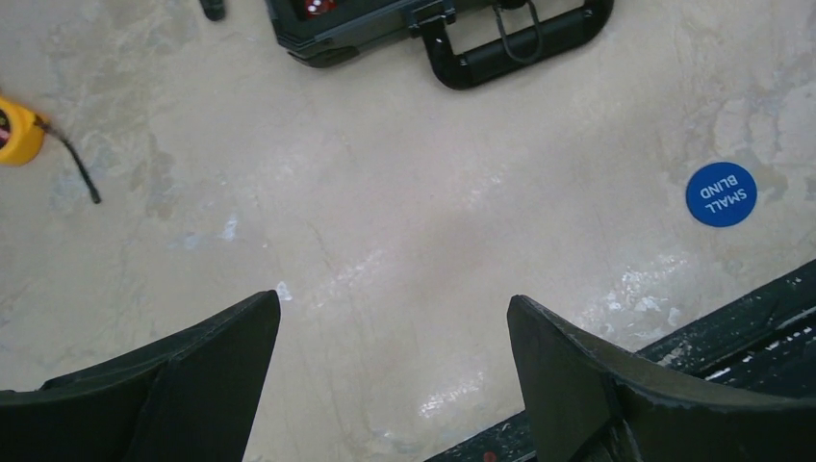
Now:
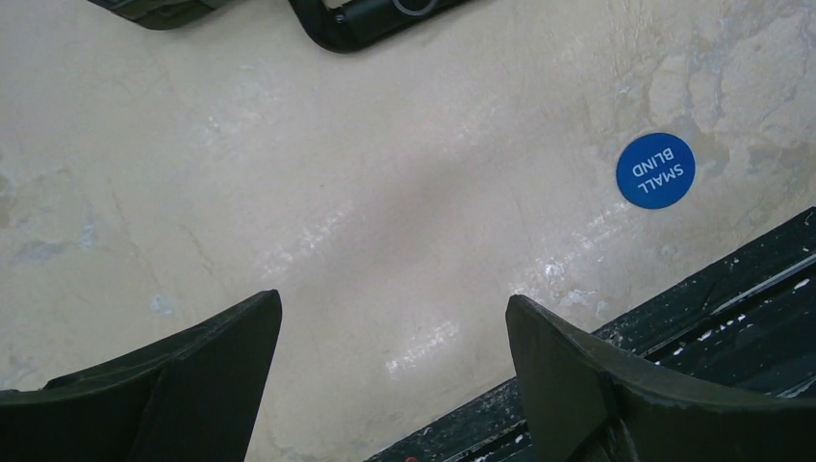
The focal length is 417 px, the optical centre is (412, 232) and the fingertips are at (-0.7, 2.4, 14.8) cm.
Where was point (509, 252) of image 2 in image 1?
[590, 260]
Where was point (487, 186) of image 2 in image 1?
[572, 201]
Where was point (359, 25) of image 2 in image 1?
[477, 68]
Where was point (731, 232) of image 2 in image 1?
[793, 251]
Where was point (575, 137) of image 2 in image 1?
[650, 163]
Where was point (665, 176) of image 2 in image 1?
[730, 199]
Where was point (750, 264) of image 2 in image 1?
[811, 284]
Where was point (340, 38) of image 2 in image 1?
[458, 78]
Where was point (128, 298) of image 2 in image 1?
[256, 285]
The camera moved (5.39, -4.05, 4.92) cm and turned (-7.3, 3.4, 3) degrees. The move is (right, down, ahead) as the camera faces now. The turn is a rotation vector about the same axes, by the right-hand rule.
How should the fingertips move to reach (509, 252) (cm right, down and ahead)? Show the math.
In image 1: (590, 260)
Lens distortion: small
Corrected for the turn = (590, 260) rotated by (7.3, -3.4, -3) degrees = (561, 198)
Shift in y = 198 - 252 = -54 px
Pixels from centre = 198 - 232 = -34 px
Depth = (focal length * move down - pixels from centre * move ahead) / shift = (417 * (-4.05) - (-34) * 4.92) / (-54) = (-1688.85 - (-167.28)) / (-54) = -1521.57 / (-54) = 28.2 cm
Right of the camera = (x - centre x) * depth / focal length = (509 - 412) * 28.2 / 417 = 6.6 cm
Down from the camera = (y - centre y) * depth / focal length = (252 - 232) * 28.2 / 417 = 1.4 cm
From the fingertips = (right, down, depth) - fingertips = (6.6, 1.4, 28.2) - (-0.7, 2.4, 14.8) = (7.3, -1.0, 13.4) cm
Between the fingers? no
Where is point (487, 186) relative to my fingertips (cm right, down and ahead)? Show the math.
In image 1: (572, 201)
Lens distortion: small
Corrected for the turn = (572, 201) rotated by (7.3, -3.4, -3) degrees = (544, 140)
Shift in x = 544 - 487 = 57 px
Pixels from centre = 544 - 412 = 132 px
Depth = (focal length * move right - pixels from centre * move ahead) / shift = (417 * 5.39 - 132 * 4.92) / 57 = (2247.63 - 649.44) / 57 = 1598.19 / 57 = 28.0 cm
Right of the camera = (x - centre x) * depth / focal length = (487 - 412) * 28.0 / 417 = 5.0 cm
Down from the camera = (y - centre y) * depth / focal length = (186 - 232) * 28.0 / 417 = -3.1 cm
From the fingertips = (right, down, depth) - fingertips = (5.0, -3.1, 28.0) - (-0.7, 2.4, 14.8) = (5.7, -5.5, 13.2) cm
Between the fingers? no
